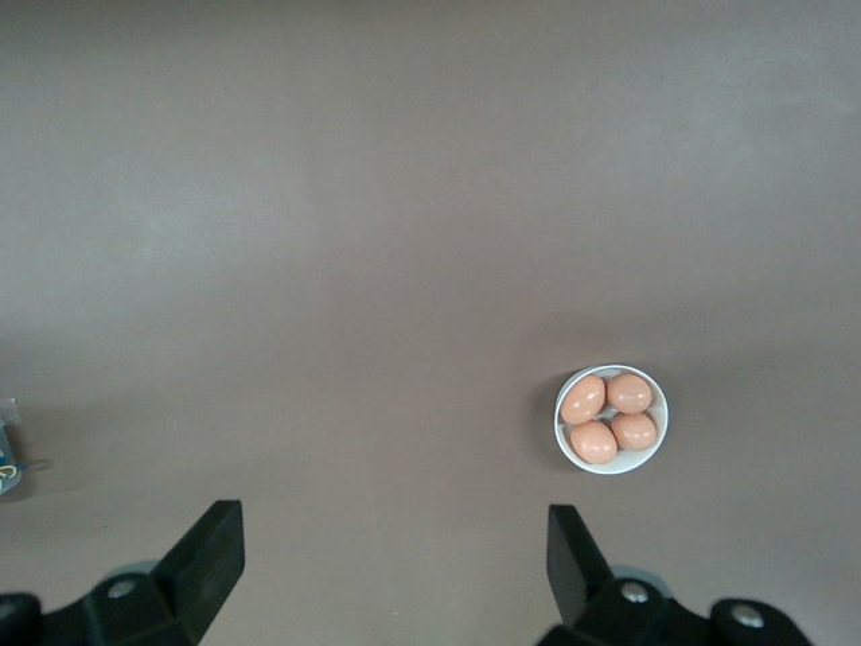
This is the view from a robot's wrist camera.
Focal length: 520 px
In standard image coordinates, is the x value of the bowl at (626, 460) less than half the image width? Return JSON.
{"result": "no"}
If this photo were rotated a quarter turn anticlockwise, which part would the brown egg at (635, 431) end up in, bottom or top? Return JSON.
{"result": "top"}
